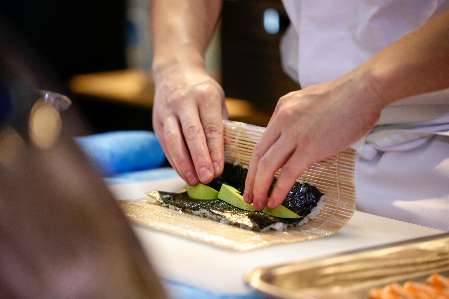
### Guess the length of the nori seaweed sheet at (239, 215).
19.8 cm

